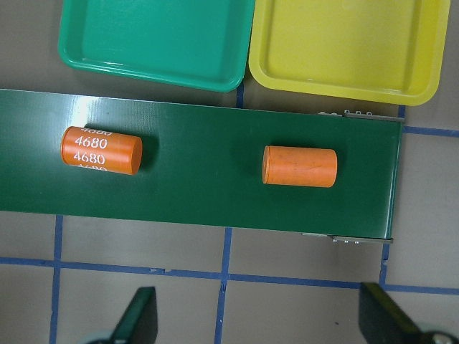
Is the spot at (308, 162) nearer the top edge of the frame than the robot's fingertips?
Yes.
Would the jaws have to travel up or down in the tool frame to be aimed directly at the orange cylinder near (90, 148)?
Move up.
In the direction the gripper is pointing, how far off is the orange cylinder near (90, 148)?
Roughly 23.3 centimeters ahead of the tips.
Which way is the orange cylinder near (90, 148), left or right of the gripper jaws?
It's left for the orange cylinder near (90, 148).
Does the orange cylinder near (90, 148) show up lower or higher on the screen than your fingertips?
In the shot, the orange cylinder near (90, 148) appears higher than the fingertips.
